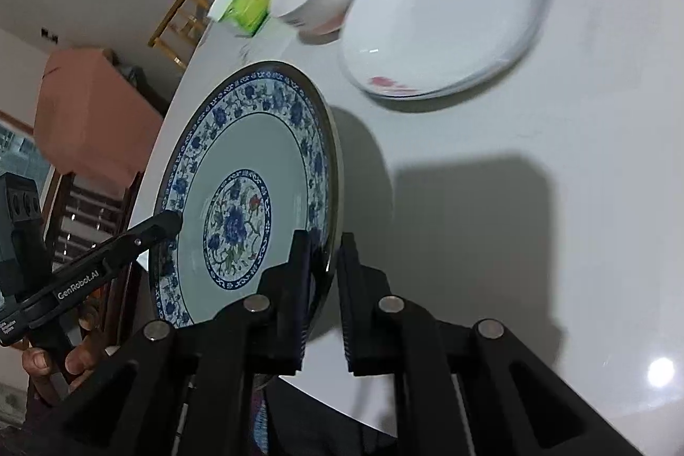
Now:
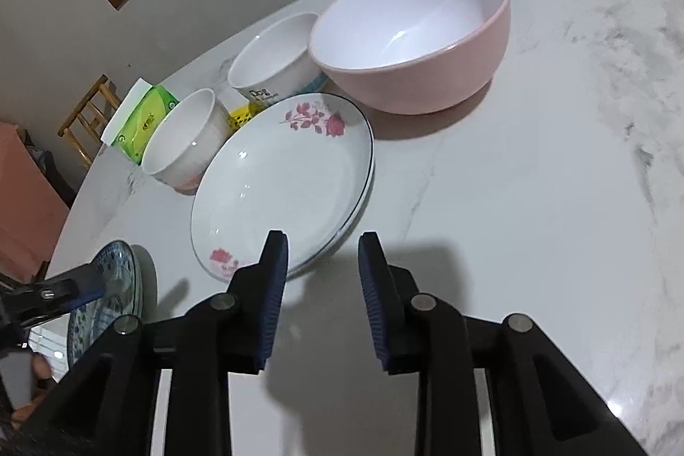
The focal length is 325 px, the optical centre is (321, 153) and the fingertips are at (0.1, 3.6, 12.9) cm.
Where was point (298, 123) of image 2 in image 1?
out of view
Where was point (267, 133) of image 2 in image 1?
out of view
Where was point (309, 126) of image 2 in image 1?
out of view
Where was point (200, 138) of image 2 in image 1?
out of view
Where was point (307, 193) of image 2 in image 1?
[474, 19]
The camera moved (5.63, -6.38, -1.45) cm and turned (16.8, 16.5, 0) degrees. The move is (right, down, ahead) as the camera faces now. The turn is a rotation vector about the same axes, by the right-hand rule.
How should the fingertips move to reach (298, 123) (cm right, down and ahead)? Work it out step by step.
Same point in image 1: out of view, so can't triangulate
Estimated depth ~ 29.8 cm
Right of the camera = (x - centre x) * depth / focal length = (298 - 321) * 29.8 / 325 = -2.1 cm
Down from the camera = (y - centre y) * depth / focal length = (123 - 153) * 29.8 / 325 = -2.8 cm
Offset = (right, down, depth) - fingertips = (-2.1, -2.8, 29.8) - (0.1, 3.6, 12.9) = (-2.2, -6.4, 16.9) cm
Between the fingers? no
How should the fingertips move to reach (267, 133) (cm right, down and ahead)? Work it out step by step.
Same point in image 1: out of view, so can't triangulate
Estimated depth ~ 30.8 cm
Right of the camera = (x - centre x) * depth / focal length = (267 - 321) * 30.8 / 325 = -5.1 cm
Down from the camera = (y - centre y) * depth / focal length = (133 - 153) * 30.8 / 325 = -1.9 cm
Offset = (right, down, depth) - fingertips = (-5.1, -1.9, 30.8) - (0.1, 3.6, 12.9) = (-5.2, -5.5, 17.9) cm
Between the fingers? no
